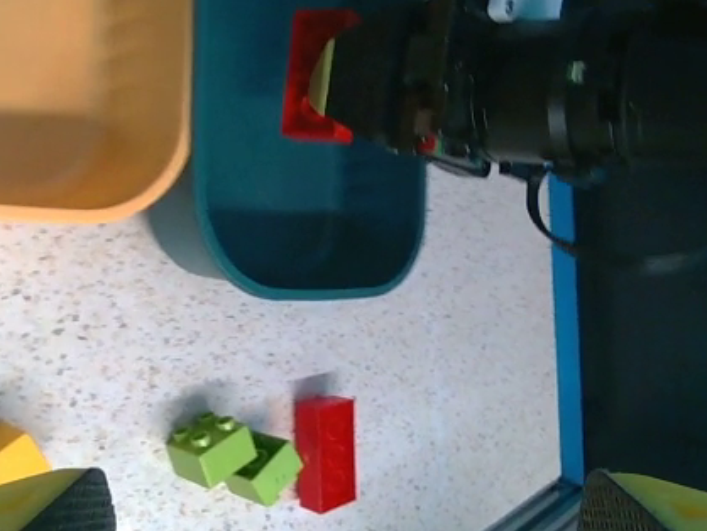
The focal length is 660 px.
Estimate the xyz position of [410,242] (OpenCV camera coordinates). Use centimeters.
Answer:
(3.3, -1.3, 39.0)

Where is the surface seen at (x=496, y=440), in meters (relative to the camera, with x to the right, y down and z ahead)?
(0.124, 0.152, 0.575)

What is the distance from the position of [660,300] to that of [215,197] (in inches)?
18.88

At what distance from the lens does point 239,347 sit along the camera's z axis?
373 millimetres

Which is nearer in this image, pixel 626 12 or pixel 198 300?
pixel 626 12

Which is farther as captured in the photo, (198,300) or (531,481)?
(531,481)

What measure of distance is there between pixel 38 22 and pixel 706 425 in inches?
25.27

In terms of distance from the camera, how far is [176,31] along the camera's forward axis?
27.8 cm

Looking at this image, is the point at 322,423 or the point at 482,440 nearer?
the point at 322,423

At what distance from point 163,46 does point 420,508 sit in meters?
0.374

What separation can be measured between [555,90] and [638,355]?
504mm

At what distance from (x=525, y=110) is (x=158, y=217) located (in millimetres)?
178

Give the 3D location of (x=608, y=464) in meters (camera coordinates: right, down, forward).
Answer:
(0.267, 0.209, 0.695)

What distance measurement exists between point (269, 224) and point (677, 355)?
0.458 metres

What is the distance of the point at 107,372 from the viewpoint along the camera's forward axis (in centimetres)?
31.5

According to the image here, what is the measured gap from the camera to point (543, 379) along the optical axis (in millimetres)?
638

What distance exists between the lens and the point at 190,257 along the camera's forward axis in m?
0.309

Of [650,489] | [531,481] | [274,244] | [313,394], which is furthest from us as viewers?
[531,481]

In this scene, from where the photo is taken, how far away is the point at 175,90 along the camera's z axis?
275mm

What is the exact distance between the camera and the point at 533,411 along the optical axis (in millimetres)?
624

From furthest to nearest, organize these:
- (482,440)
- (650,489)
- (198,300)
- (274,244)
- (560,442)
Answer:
(560,442), (482,440), (274,244), (198,300), (650,489)

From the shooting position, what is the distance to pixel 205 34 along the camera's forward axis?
279 millimetres

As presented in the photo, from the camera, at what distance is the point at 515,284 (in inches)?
23.57
